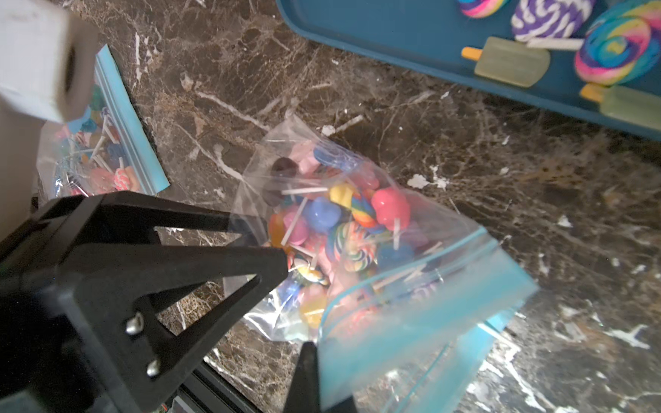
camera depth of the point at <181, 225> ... 5.3 in
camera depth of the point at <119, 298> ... 3.1 in
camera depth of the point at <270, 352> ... 8.1 in
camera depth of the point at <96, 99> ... 9.6 in
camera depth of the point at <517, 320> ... 5.4 in
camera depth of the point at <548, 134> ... 4.8 in
